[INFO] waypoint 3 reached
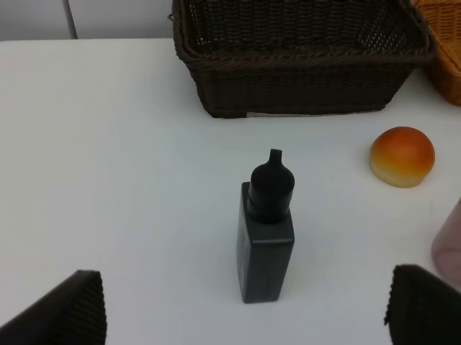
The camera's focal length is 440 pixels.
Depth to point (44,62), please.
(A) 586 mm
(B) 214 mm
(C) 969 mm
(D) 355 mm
(A)
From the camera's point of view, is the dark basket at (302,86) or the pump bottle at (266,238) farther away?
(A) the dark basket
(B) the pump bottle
(A)
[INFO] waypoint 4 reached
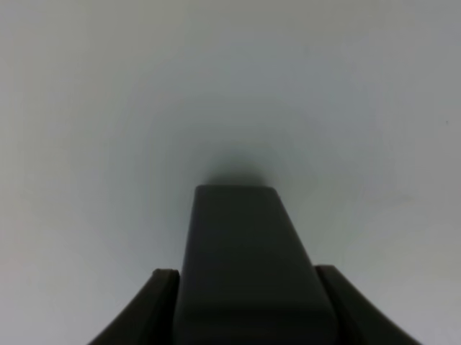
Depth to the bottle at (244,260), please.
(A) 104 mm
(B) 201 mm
(A)
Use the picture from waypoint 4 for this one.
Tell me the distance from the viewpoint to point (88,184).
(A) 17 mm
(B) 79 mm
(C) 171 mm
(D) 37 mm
(C)
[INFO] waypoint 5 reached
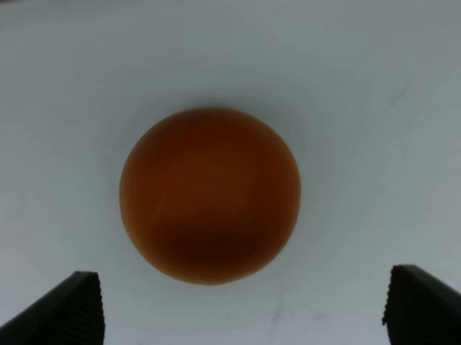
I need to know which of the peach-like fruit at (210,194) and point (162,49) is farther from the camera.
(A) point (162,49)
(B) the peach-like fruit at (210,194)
(A)
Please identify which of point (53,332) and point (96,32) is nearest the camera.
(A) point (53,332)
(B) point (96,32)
(A)
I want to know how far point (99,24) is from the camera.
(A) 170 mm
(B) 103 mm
(A)
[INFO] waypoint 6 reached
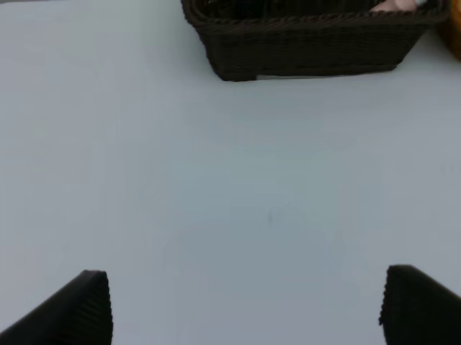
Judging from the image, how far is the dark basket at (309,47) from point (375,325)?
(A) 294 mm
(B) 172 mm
(A)
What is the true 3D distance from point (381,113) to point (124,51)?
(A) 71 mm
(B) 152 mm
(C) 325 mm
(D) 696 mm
(C)
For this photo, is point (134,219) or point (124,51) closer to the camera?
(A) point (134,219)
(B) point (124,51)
(A)
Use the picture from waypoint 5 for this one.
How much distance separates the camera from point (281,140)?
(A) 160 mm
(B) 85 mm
(A)
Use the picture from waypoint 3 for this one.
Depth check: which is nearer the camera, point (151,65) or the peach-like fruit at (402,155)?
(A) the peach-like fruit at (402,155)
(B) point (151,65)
(A)
